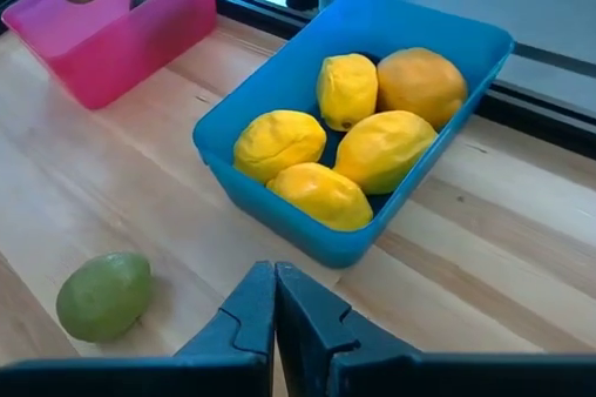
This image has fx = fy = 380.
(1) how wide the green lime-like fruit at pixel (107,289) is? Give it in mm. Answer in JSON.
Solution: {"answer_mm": 61}
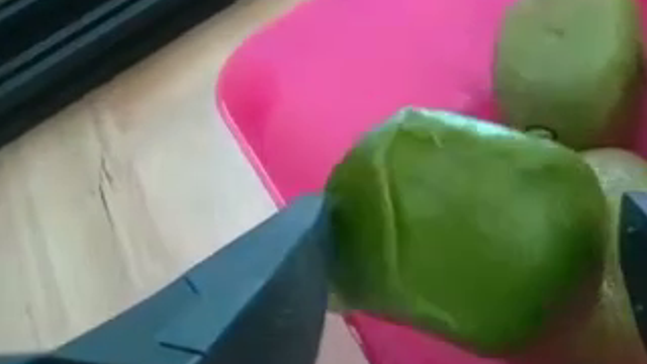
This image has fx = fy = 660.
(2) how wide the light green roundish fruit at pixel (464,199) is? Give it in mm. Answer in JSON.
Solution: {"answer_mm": 46}
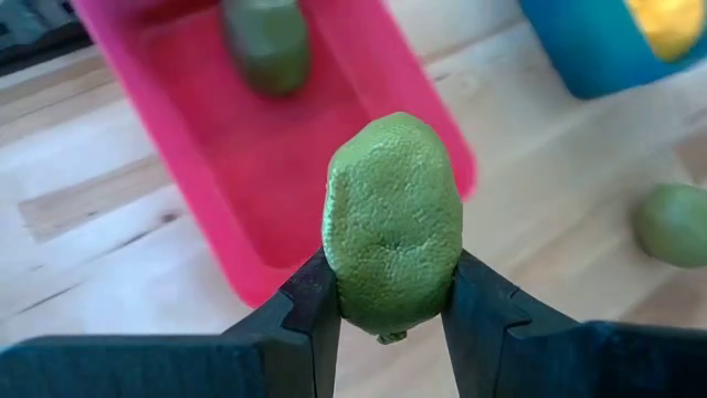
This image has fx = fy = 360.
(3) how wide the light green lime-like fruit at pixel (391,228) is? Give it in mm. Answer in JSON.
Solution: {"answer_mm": 34}
